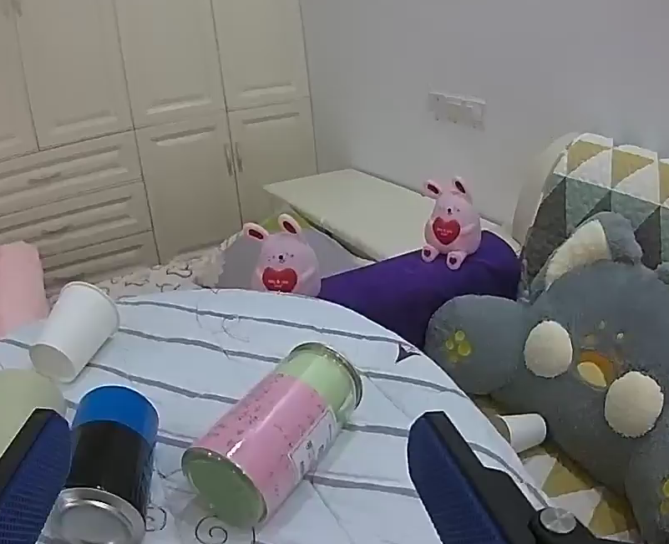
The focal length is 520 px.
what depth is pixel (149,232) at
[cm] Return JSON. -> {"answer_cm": 208.9}
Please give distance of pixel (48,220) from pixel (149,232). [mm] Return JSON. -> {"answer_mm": 442}
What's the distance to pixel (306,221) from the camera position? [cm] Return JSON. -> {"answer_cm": 162.7}
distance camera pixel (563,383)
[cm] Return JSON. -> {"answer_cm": 74.8}
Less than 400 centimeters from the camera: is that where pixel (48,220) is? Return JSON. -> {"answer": true}
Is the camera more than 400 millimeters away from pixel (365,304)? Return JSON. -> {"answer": true}
